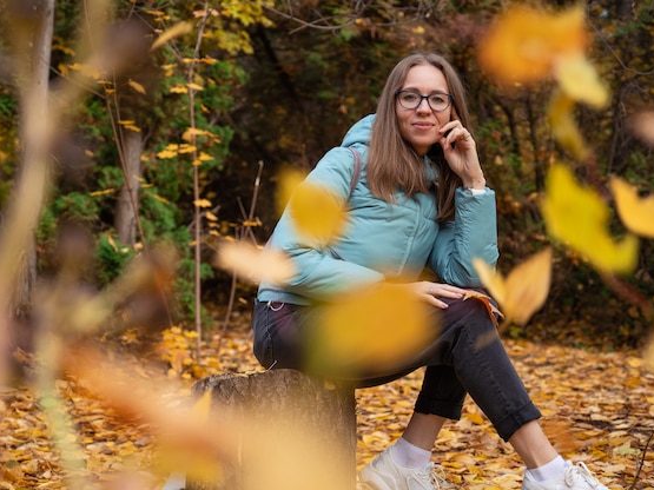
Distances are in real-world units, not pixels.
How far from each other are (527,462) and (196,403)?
2.88ft

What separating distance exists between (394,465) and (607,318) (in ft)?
17.7

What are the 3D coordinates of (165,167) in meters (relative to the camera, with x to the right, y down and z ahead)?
(-1.32, -0.63, 6.51)

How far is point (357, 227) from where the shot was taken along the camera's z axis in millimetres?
2352

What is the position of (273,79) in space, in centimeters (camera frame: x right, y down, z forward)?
(-53, -166, 798)

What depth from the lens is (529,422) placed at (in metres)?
2.07

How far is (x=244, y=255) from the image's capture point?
217 inches

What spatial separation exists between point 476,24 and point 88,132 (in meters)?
3.22

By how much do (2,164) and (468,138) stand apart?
4666mm

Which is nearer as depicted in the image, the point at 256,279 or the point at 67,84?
the point at 256,279

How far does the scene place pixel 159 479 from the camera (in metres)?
2.73

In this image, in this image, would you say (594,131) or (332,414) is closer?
(332,414)

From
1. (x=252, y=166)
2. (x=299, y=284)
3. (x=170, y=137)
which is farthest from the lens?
(x=252, y=166)

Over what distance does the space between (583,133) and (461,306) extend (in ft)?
17.6

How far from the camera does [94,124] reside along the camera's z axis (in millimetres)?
5947

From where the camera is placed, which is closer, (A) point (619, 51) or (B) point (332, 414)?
(B) point (332, 414)

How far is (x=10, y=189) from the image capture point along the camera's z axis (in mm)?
5744

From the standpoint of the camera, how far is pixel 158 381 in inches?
200

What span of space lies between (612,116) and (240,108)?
3.56 metres

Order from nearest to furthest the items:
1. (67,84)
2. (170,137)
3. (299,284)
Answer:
(299,284) < (67,84) < (170,137)

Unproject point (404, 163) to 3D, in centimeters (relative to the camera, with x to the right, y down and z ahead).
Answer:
(23, -25, 241)

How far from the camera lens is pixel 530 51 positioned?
1112 mm

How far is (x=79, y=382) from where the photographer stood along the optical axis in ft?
15.2
